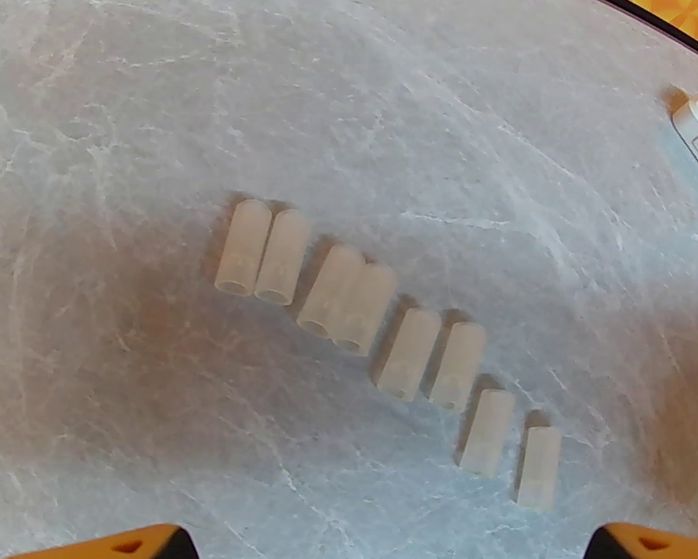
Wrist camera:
Say which is more distant from the camera: the spot at (595, 34) or the spot at (659, 401).
the spot at (595, 34)
Need to know if the spot at (522, 56) is further from the camera than the spot at (377, 182). (yes/no)
yes
Give me the range from the camera to the spot at (375, 125).
0.255 metres
Can you see whether the spot at (83, 22) or the spot at (261, 484) is farther from the camera?
the spot at (83, 22)
Using depth, how far is the spot at (83, 22) from the spot at (659, 401)?
0.379 metres
